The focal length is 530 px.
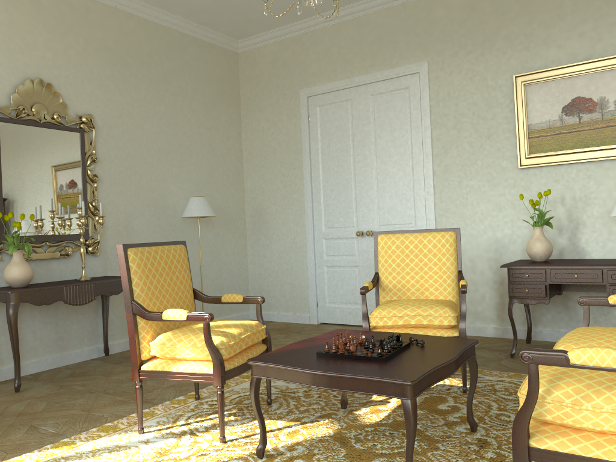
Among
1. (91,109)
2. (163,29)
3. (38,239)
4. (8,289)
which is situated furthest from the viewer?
(163,29)

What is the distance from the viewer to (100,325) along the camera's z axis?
5170mm

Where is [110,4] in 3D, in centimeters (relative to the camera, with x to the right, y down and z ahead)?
(-200, -229, 539)

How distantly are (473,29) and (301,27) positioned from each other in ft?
6.82

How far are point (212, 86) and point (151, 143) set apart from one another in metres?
1.27

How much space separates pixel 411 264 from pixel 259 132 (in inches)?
135

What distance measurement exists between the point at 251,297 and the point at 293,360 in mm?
983

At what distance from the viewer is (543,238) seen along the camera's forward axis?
4510 mm

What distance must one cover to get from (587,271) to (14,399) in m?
4.32

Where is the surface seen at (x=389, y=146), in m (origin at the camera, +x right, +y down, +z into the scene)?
(0.89, -0.92, 5.81)

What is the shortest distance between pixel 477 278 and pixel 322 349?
306 cm

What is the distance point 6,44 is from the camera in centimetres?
454

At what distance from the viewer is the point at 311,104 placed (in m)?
6.37

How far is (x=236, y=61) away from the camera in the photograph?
695cm

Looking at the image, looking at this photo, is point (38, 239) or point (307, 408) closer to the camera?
point (307, 408)

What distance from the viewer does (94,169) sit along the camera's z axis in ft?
17.0

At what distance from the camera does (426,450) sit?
8.63ft

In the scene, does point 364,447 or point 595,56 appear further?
point 595,56

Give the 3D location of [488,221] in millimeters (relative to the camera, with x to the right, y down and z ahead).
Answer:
(1767, -97, 5216)

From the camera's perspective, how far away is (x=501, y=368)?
407cm

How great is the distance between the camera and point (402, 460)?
252 cm

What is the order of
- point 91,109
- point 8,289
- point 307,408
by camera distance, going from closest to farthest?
point 307,408 → point 8,289 → point 91,109
